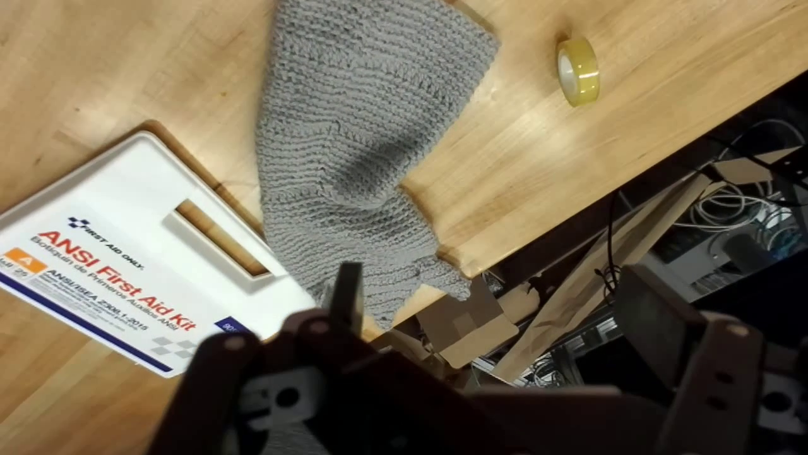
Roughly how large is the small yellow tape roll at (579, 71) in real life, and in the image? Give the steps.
True size ≈ 4.5 cm
Edges: (573, 37), (583, 105)
Size in pixels = √((583 − 573)² + (105 − 37)²) = 69 px
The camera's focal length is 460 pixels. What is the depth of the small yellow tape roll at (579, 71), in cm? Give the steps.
Depth = focal length × true size ÷ size in pixels = 460 × 4.5 ÷ 69 = 30.0 cm
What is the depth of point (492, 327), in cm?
171.3
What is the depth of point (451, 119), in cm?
33.8
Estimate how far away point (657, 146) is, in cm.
40.0
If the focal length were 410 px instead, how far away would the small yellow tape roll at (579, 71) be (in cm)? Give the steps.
Depth = focal length × true size ÷ size in pixels = 410 × 4.5 ÷ 69 = 26.7 cm
